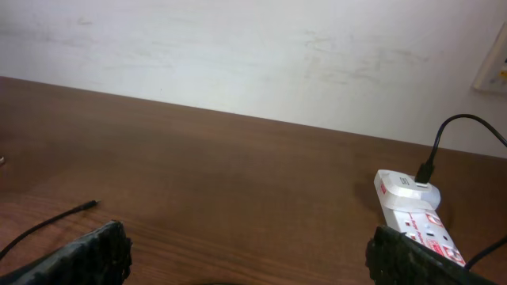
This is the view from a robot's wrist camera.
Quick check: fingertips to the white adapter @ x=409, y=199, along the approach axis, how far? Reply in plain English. Looking down the gripper's axis, the fingertips are behind the white adapter @ x=409, y=199 by 19.6 cm.
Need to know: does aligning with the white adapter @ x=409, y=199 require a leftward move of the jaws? No
